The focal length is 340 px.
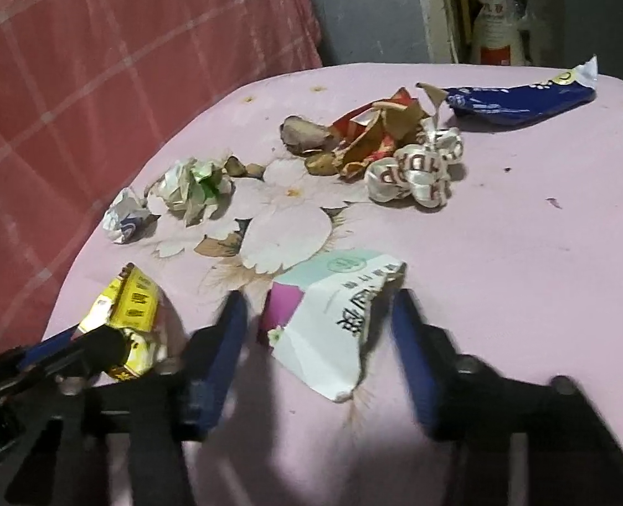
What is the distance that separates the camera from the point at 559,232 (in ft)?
0.391

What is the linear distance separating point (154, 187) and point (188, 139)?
7.4 cm

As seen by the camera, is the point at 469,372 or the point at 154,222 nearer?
the point at 469,372

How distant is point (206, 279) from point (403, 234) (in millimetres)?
94

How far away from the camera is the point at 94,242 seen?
0.231m

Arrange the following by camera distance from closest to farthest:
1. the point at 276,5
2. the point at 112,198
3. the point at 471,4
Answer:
the point at 112,198, the point at 276,5, the point at 471,4

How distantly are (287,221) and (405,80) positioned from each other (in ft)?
0.600

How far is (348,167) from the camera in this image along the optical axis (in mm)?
184

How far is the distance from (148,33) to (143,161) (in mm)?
137

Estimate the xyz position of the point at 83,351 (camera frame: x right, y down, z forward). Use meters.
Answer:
(-0.091, 0.042, 0.110)

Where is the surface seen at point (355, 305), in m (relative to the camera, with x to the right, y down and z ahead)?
(0.014, 0.017, 0.105)

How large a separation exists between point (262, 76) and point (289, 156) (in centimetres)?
28.8

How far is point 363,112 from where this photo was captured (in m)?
0.196

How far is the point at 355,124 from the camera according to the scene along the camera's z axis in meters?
0.199

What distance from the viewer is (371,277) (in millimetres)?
113

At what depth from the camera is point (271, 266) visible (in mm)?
152

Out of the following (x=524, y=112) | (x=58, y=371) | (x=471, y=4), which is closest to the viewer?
(x=58, y=371)

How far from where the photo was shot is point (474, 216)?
140 millimetres

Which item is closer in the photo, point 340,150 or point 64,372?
point 64,372

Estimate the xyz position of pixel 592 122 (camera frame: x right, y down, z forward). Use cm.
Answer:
(18.0, -7.7, 14.9)

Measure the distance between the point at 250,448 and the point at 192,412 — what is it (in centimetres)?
4.4

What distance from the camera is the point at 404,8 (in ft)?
1.618

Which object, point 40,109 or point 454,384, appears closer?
point 454,384
